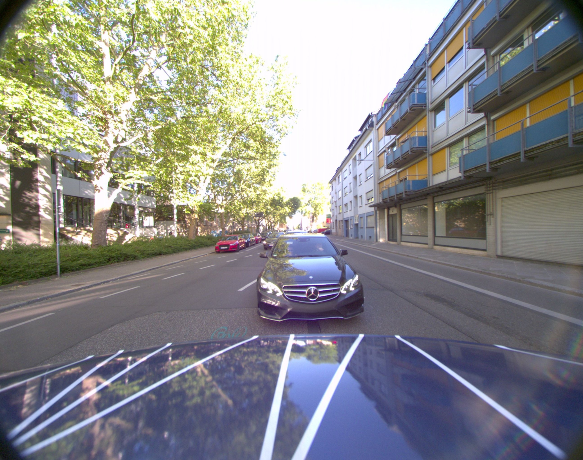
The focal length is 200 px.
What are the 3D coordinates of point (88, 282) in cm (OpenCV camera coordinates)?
(-734, 181, 736)

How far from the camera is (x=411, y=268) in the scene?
8664 mm

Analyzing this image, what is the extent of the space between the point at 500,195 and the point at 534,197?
1.22 metres

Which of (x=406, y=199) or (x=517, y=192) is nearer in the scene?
(x=517, y=192)

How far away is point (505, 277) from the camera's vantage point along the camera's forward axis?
640 cm

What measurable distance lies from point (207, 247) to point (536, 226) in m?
21.6

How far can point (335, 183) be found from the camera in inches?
1728

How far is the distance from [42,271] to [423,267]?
47.5 ft

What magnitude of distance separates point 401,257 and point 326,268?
10.0 metres

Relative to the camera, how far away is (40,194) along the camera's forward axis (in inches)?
531

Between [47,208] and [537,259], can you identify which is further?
[47,208]

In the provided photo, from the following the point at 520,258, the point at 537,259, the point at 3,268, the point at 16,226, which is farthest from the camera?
the point at 16,226

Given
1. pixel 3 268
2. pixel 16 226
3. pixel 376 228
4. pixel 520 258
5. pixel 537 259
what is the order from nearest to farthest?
pixel 3 268
pixel 537 259
pixel 520 258
pixel 16 226
pixel 376 228

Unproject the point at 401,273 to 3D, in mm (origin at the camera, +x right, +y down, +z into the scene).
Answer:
(4161, 1563, 7835)

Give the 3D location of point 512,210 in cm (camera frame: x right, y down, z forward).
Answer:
(884, -87, 825)

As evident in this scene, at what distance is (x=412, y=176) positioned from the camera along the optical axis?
15065mm

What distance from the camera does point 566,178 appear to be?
6.44 m

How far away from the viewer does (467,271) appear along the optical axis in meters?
7.60

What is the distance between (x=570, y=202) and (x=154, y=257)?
1881 cm

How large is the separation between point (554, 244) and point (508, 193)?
98.1 inches

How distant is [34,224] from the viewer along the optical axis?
520 inches

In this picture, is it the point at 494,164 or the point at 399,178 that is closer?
the point at 494,164

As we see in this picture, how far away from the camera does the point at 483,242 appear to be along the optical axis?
954 cm
